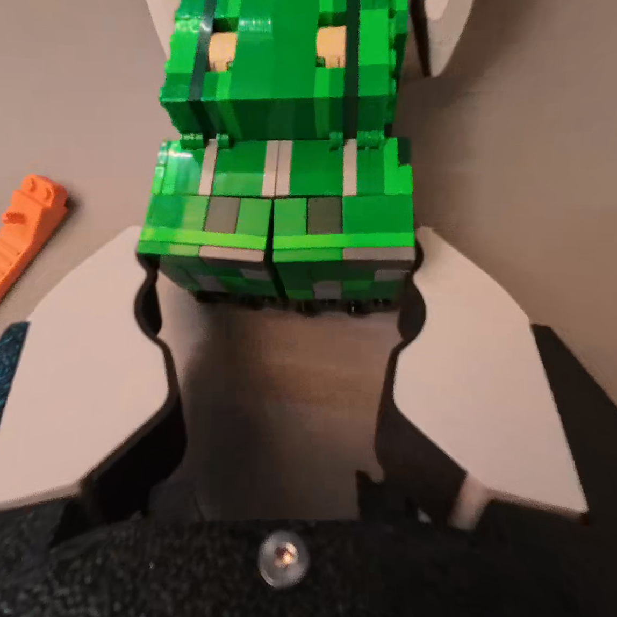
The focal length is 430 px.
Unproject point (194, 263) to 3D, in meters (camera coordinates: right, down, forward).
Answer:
(-0.029, -0.012, 0.107)

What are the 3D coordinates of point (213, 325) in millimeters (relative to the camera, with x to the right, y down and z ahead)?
(-33, 4, 148)

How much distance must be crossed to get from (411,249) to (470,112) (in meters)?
0.093

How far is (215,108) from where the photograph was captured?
9.5 cm

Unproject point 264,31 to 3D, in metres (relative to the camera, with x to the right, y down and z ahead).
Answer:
(-0.011, -0.067, 0.095)

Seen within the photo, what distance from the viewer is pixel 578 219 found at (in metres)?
0.147

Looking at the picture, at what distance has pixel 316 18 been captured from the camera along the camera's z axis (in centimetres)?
9.5

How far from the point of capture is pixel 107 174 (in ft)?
0.534

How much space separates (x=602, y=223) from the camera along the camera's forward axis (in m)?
0.146

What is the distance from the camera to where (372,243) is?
98mm

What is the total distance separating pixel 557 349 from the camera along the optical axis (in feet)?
0.289

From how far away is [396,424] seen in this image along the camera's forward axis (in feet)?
0.246

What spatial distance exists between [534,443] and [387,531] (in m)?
0.030

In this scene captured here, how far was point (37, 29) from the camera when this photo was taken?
0.594ft
